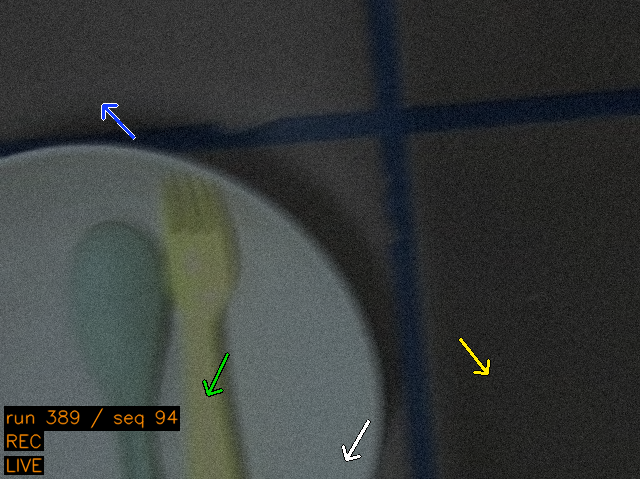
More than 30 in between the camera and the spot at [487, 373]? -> No.
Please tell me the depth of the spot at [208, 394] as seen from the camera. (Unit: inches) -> 17.0
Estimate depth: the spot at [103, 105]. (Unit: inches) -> 16.6
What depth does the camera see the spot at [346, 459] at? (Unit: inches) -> 16.9
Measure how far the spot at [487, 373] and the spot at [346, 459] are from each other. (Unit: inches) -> 2.6
